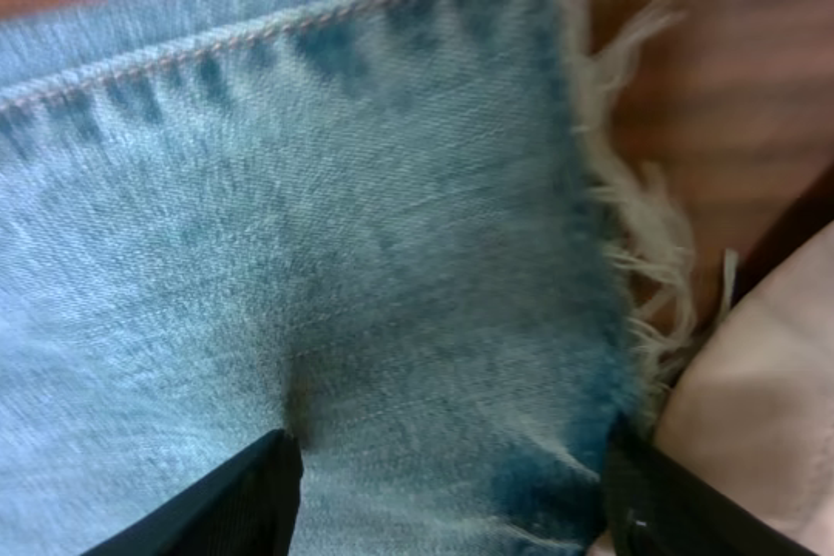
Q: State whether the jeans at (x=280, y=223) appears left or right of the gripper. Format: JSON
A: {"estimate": "left"}
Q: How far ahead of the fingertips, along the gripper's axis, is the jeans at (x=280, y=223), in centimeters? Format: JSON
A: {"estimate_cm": 1.4}
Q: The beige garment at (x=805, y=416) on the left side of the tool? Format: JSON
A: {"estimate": false}
